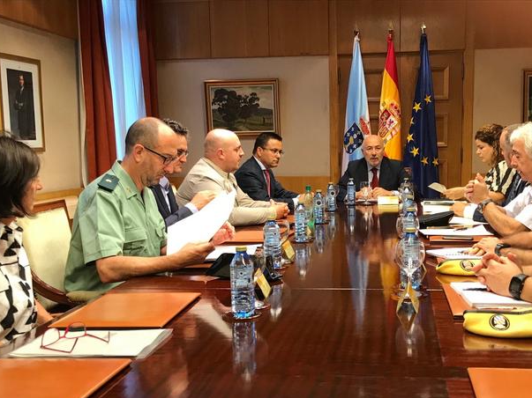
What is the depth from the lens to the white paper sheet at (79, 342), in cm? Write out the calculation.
Edge pixels: (8, 356), (171, 329)
Physical size across the view ≈ 38.3 cm
Size in pixels = √((171 - 8)² + (356 - 329)²) = 165 px
Focal length ≈ 640 px
Depth = focal length × physical size / size in pixels = 640 × 38.3 / 165 = 148.6 cm
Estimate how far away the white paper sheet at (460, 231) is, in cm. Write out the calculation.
Edge pixels: (420, 232), (488, 230)
Physical size across the view ≈ 34.6 cm
Size in pixels = √((488 - 420)² + (232 - 230)²) = 68 px
Depth = focal length × physical size / size in pixels = 640 × 34.6 / 68 = 325.6 cm
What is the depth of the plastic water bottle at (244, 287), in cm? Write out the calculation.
Edge pixels: (240, 246), (244, 319)
Physical size across the view ≈ 20.7 cm
Size in pixels = √((244 - 240)² + (319 - 246)²) = 73 px
Depth = focal length × physical size / size in pixels = 640 × 20.7 / 73 = 181.5 cm
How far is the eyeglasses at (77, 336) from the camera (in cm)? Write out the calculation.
Edge pixels: (40, 341), (110, 339)
Physical size across the view ≈ 16.7 cm
Size in pixels = √((110 - 40)² + (341 - 339)²) = 70 px
Depth = focal length × physical size / size in pixels = 640 × 16.7 / 70 = 152.7 cm
